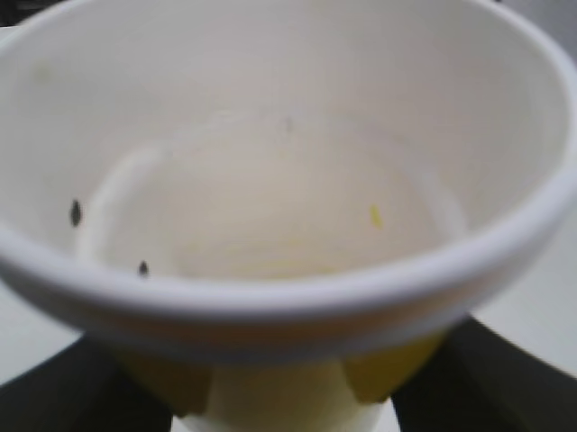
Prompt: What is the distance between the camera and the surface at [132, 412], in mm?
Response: roughly 67 mm

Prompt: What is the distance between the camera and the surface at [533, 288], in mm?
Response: roughly 208 mm

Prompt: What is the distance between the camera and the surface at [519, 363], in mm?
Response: roughly 72 mm

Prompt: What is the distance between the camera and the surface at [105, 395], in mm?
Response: roughly 63 mm

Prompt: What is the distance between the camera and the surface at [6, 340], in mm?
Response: roughly 204 mm

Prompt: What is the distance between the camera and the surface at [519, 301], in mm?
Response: roughly 202 mm

